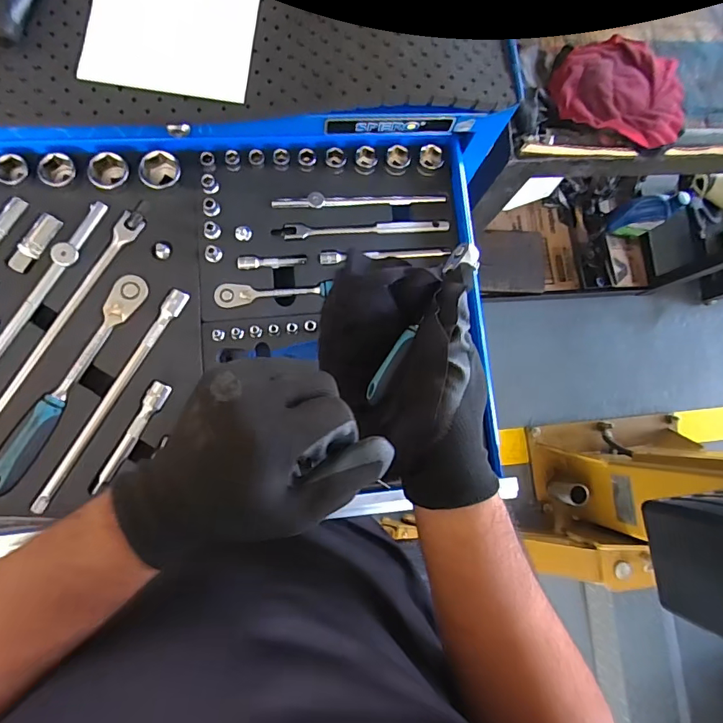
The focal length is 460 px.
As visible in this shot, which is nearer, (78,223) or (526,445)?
(78,223)

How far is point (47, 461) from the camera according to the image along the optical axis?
17.63 inches

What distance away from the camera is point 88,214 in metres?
0.488

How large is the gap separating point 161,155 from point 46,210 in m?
0.132

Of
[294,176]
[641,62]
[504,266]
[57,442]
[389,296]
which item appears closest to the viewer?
[389,296]

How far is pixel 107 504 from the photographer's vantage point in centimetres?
25.4

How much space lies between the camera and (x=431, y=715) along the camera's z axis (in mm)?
228

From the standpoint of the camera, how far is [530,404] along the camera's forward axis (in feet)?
5.230

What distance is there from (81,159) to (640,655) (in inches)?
72.86

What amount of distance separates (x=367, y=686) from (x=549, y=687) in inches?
5.57

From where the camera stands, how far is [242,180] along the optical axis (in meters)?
0.516

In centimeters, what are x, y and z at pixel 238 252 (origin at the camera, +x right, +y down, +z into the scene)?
(-13.4, -11.9, 50.1)

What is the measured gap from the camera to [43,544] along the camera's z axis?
0.250 meters

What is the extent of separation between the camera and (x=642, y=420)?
5.029 feet

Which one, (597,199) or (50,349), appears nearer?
(50,349)

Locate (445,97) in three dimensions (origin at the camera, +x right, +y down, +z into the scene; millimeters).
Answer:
(81, -253, 442)

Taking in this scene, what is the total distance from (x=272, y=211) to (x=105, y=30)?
0.220 m

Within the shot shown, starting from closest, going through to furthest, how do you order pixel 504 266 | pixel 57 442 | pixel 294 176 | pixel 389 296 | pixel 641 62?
pixel 389 296, pixel 57 442, pixel 294 176, pixel 641 62, pixel 504 266

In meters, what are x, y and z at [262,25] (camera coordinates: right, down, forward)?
(-0.097, -0.328, 0.451)

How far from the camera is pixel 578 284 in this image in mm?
1466

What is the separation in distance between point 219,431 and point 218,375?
3.5 centimetres

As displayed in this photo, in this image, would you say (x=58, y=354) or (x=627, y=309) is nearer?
(x=58, y=354)

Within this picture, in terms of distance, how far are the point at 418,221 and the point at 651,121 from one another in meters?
0.364
